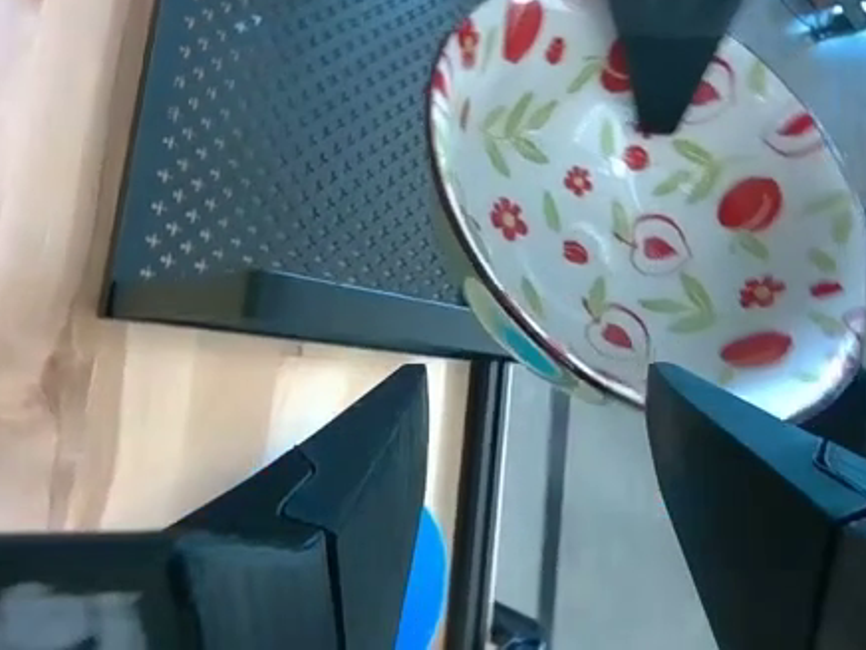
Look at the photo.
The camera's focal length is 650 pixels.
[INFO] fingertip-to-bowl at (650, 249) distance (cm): 9.7
